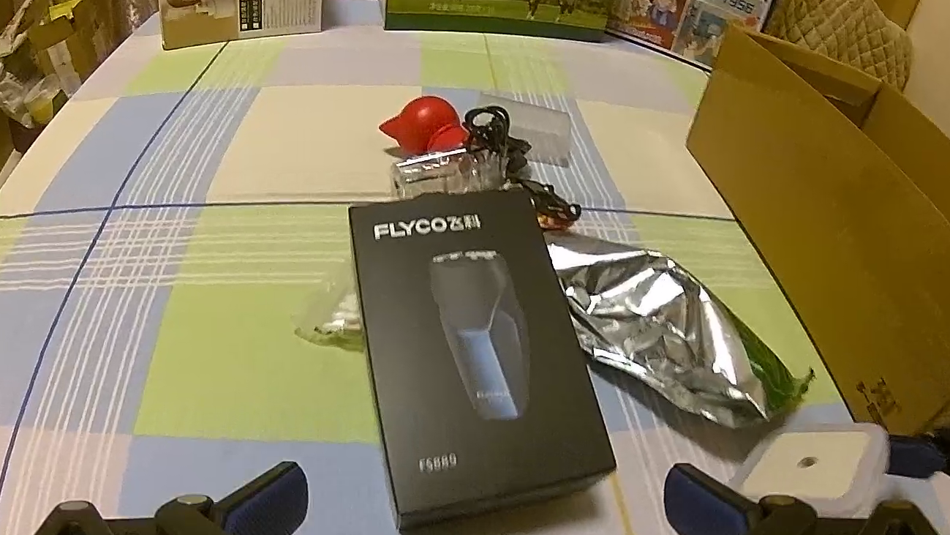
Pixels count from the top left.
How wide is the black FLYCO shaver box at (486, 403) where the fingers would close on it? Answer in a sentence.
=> That'd be about 76mm.
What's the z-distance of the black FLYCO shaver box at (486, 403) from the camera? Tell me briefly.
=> About 188mm.
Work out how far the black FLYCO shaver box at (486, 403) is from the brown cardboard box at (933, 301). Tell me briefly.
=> Looks like 236mm.
